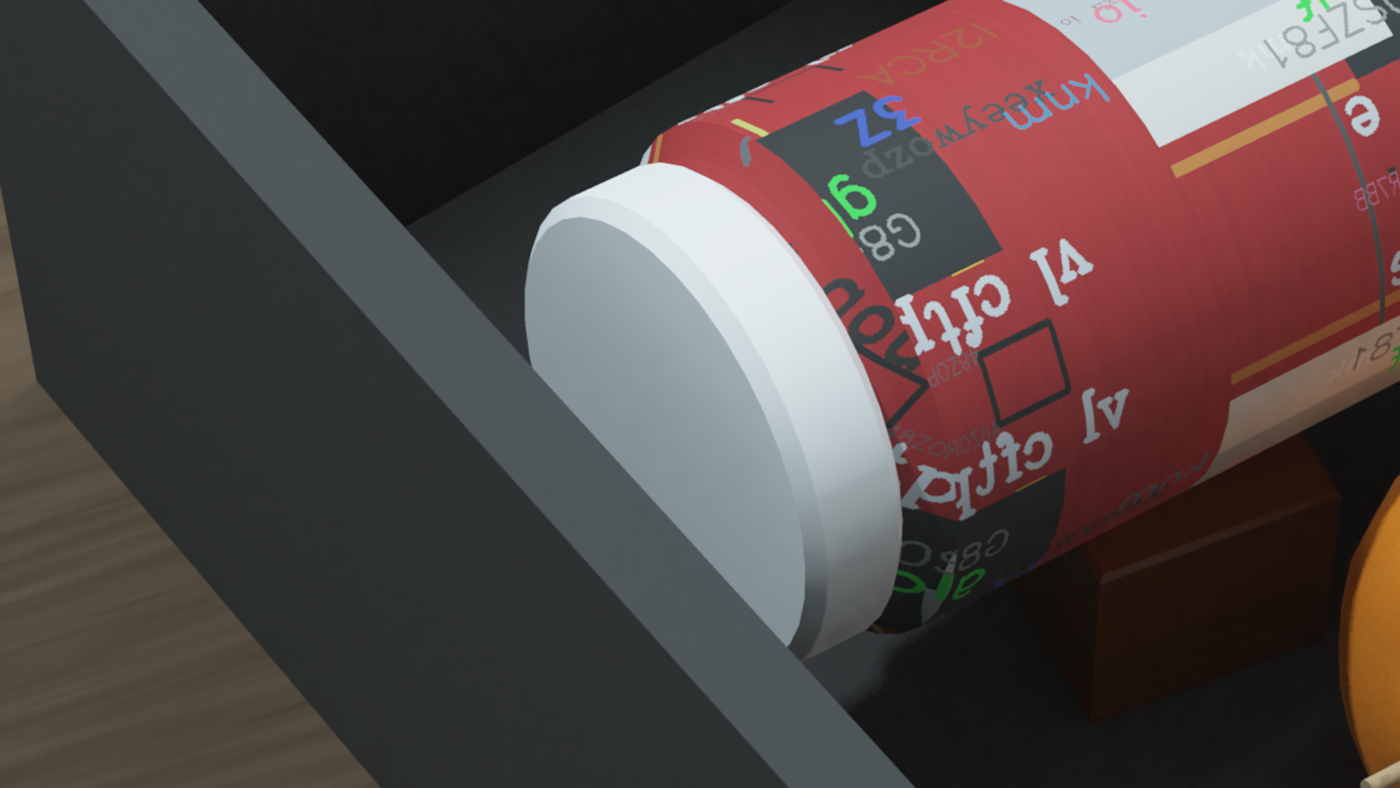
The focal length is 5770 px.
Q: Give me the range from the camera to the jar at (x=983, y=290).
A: 71.4 cm.
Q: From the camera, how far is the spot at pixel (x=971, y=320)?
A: 71.2 cm.
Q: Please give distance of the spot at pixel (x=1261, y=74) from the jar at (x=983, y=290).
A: 5.1 cm.
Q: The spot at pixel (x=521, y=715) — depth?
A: 73.4 cm.
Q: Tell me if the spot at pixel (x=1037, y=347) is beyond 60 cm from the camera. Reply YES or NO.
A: YES.
